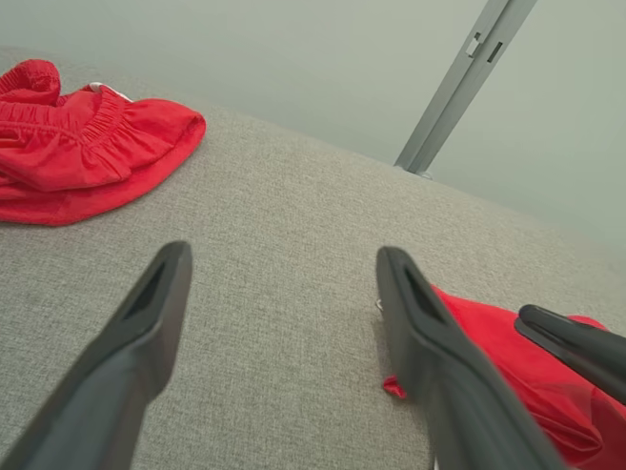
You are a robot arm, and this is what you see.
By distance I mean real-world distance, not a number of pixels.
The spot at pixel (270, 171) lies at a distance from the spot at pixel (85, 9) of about 44 centimetres.
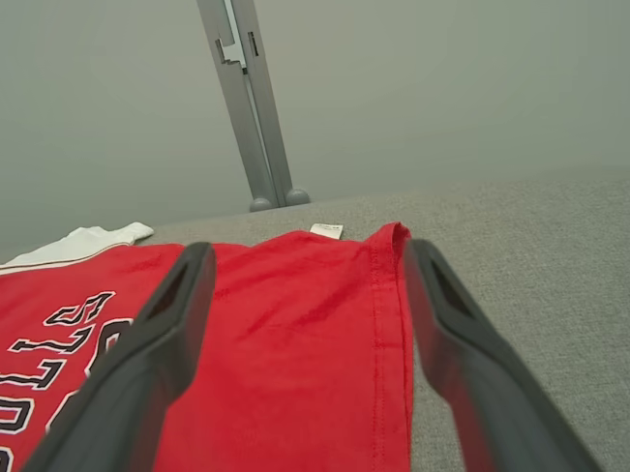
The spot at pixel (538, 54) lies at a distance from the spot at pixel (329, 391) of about 55 centimetres.
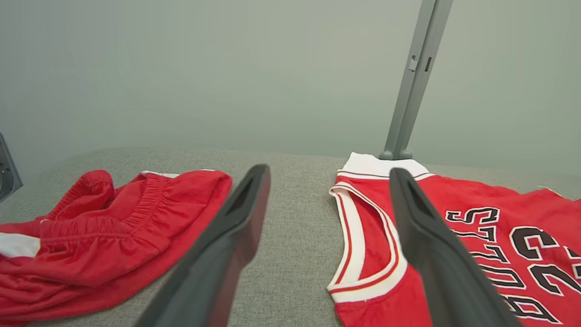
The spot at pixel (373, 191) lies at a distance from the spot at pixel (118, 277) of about 28 centimetres.
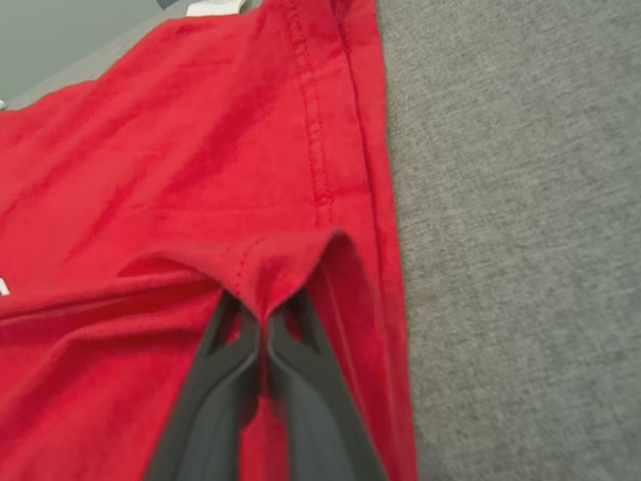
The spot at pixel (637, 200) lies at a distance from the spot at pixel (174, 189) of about 12 centimetres.
